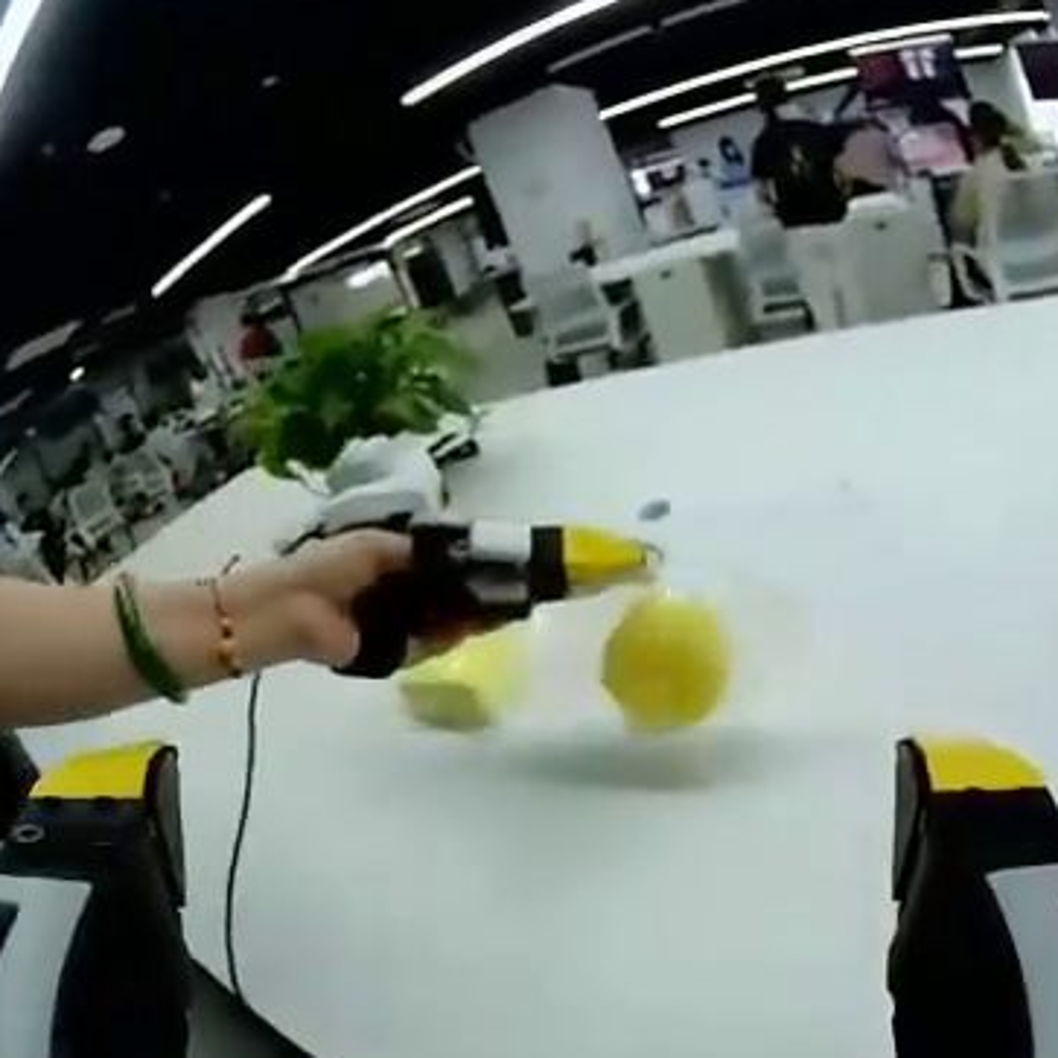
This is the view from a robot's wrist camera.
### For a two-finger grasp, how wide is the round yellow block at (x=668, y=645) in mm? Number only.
73

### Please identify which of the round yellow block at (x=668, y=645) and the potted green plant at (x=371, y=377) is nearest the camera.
round yellow block

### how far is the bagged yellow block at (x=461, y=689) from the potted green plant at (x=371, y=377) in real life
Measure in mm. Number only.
534

